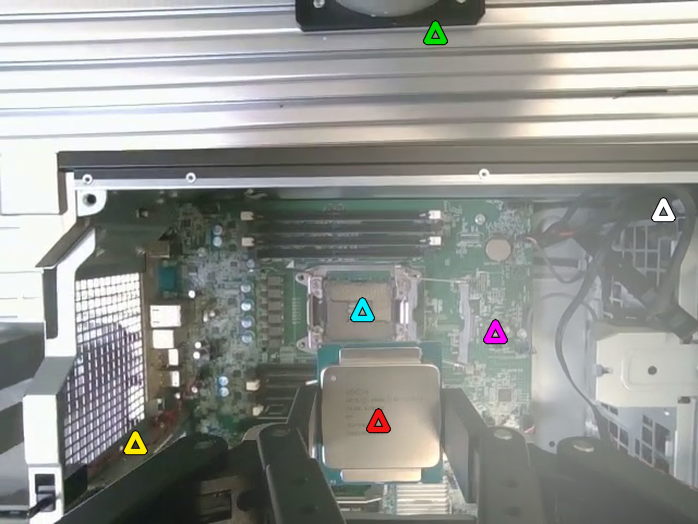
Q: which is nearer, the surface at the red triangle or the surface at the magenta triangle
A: the surface at the red triangle
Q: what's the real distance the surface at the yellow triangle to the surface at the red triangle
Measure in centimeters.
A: approx. 24.3 cm
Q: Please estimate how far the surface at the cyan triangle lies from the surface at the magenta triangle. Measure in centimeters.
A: approx. 10.8 cm
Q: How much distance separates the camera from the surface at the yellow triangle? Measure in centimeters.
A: approx. 30.2 cm
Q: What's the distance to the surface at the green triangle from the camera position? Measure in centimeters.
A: approx. 36.8 cm
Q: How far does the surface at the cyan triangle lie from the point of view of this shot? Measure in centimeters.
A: approx. 35.0 cm
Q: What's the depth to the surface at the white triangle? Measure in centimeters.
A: approx. 28.8 cm
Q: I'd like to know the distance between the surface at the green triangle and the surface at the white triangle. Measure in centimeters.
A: approx. 22.8 cm
